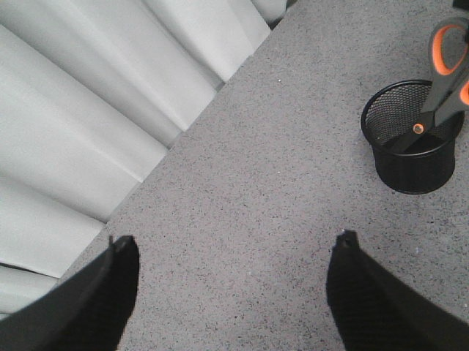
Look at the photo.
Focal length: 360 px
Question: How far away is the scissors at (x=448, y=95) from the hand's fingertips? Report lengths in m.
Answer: I'd put it at 0.301 meters.

